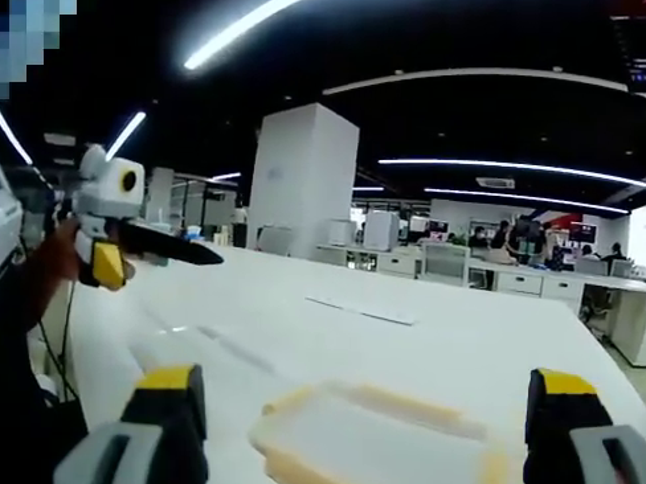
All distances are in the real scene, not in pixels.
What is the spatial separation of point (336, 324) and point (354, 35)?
262.8cm

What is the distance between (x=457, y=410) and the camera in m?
0.243

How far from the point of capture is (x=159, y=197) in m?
5.672

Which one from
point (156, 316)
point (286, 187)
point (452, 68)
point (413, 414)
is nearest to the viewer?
point (413, 414)

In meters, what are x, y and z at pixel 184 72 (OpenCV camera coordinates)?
(-1.854, -2.151, 2.763)

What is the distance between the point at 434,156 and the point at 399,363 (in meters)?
5.112

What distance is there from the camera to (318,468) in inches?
6.62

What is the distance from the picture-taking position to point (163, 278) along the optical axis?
0.774 m

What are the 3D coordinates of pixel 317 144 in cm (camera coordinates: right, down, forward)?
(-10.1, -125.7, 346.7)

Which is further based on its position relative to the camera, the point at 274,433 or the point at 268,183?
the point at 268,183

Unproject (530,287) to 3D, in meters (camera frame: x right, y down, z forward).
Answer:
(1.708, 0.376, 1.833)

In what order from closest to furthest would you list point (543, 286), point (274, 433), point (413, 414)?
point (274, 433) → point (413, 414) → point (543, 286)

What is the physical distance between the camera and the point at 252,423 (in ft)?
0.727

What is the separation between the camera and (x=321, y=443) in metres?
0.200

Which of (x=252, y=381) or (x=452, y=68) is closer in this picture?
(x=252, y=381)

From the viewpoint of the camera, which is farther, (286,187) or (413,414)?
(286,187)

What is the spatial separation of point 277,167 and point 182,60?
2.004 m

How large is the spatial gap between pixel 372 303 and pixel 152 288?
604 mm

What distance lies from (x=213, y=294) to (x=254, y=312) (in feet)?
0.585

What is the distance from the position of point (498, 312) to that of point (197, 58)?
329.8cm

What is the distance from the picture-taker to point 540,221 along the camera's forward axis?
478.1cm

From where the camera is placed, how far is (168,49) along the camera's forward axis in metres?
2.238

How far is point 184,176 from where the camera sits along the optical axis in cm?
590.1
